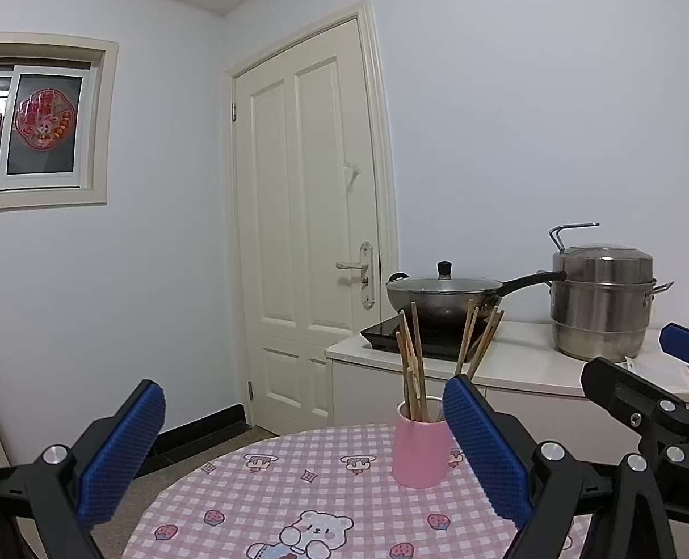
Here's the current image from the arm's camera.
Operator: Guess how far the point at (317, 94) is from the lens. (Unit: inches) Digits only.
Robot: 54.3
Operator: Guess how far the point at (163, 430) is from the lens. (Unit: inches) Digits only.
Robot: 59.5
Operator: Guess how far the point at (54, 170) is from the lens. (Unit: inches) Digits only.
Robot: 43.9
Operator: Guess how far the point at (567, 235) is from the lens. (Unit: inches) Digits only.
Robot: 35.5
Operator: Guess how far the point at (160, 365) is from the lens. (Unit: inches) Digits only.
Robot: 59.7
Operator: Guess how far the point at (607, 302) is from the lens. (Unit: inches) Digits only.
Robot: 22.9
